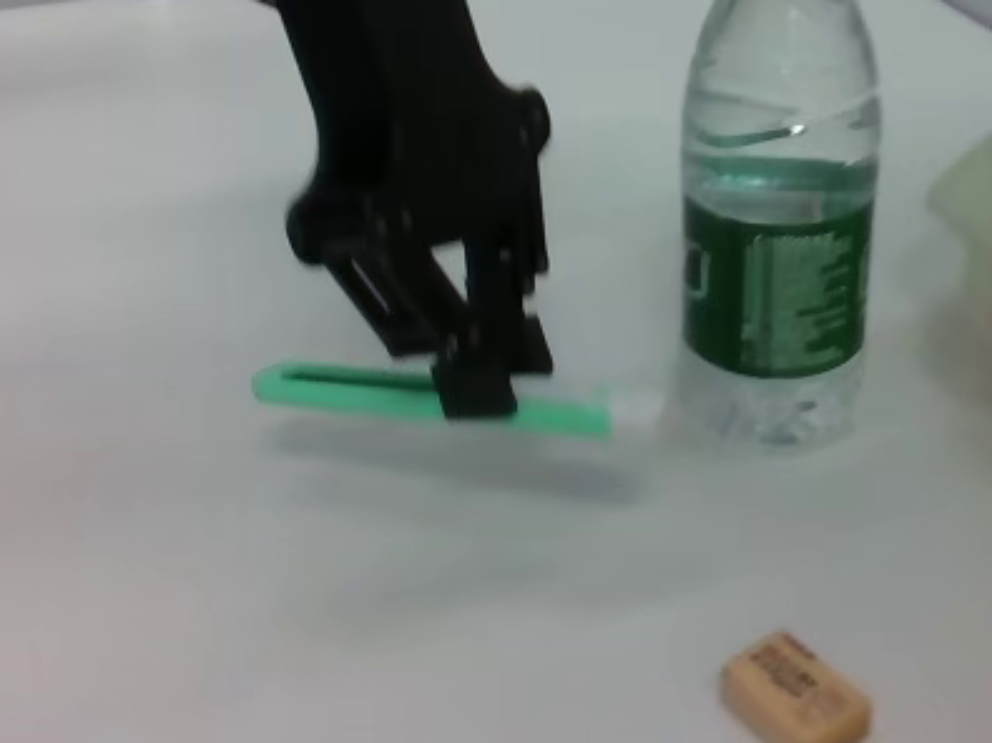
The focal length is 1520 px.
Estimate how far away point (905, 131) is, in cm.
69.7
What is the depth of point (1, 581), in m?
0.422
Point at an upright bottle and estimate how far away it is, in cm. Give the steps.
Position in the image: (777, 161)
Edges: (680, 151), (876, 157)
Apparent size = √((876 - 680)² + (157 - 151)²) = 196 px
Real size ≈ 5.8 cm
Distance from the camera = focal length · real size / apparent size = 1520 · 5.8 / 196 = 45.0 cm
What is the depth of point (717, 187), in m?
0.444
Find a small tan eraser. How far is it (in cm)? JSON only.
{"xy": [797, 694], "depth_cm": 37.0}
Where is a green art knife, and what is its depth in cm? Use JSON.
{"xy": [390, 400], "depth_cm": 43.3}
